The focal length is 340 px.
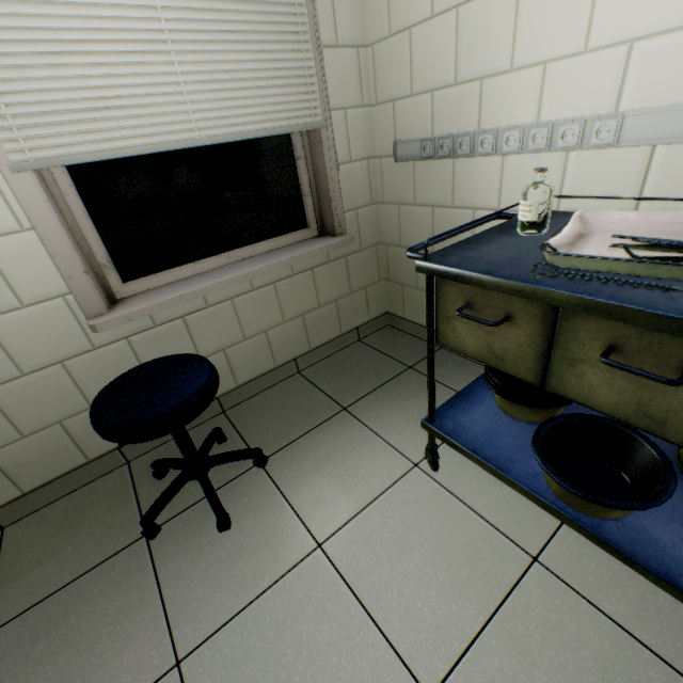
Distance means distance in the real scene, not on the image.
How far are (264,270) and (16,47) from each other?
1.05m

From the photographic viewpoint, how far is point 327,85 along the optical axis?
1.66 metres

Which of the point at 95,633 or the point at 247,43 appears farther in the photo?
the point at 247,43

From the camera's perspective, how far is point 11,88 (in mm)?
1062

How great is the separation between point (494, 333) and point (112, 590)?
152cm

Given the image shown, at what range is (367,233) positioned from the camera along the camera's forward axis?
2.15 metres

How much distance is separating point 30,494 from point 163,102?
1725 mm

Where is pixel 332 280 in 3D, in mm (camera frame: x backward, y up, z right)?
(-2104, 378, -56)

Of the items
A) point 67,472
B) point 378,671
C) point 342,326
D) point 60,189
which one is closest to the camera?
point 378,671

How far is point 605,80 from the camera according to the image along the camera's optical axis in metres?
1.09

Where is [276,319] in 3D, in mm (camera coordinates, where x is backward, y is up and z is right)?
(-1961, 126, -371)

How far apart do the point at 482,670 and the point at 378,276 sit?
1941mm

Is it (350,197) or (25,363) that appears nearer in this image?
(25,363)

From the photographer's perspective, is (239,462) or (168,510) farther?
(239,462)

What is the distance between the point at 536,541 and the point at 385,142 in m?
1.96

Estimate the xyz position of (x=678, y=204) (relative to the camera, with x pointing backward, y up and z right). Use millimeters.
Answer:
(-1075, 432, 1060)

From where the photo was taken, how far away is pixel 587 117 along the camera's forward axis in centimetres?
113

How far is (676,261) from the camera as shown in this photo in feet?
2.29

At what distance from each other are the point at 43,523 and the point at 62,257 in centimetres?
113

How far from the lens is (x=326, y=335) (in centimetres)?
222

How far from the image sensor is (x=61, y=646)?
107 cm

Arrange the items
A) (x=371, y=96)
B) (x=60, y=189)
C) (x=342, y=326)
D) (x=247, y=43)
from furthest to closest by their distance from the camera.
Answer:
(x=342, y=326) > (x=371, y=96) > (x=247, y=43) > (x=60, y=189)

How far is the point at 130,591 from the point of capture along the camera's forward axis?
46.3 inches
